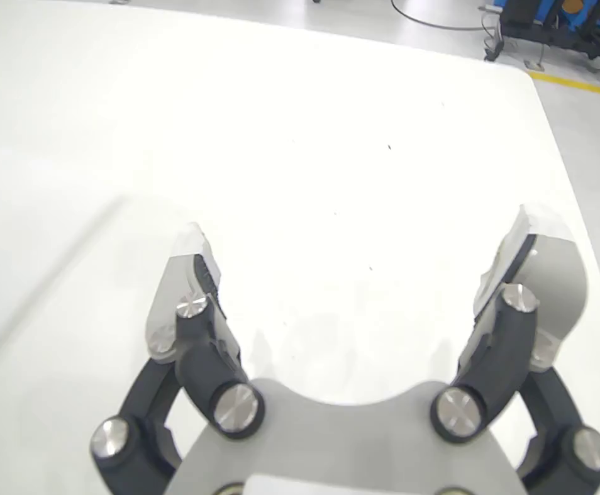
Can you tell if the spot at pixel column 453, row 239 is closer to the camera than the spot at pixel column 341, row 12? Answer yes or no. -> yes
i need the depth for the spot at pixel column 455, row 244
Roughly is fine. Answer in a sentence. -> The camera is 24 cm from the spot at pixel column 455, row 244.
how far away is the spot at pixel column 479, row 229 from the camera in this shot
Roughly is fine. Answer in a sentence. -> The spot at pixel column 479, row 229 sits about 24 cm away.
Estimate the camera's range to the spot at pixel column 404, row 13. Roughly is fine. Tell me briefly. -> 200 cm from the camera.
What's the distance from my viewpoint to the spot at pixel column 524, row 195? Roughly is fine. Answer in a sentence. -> The spot at pixel column 524, row 195 sits about 26 cm away.
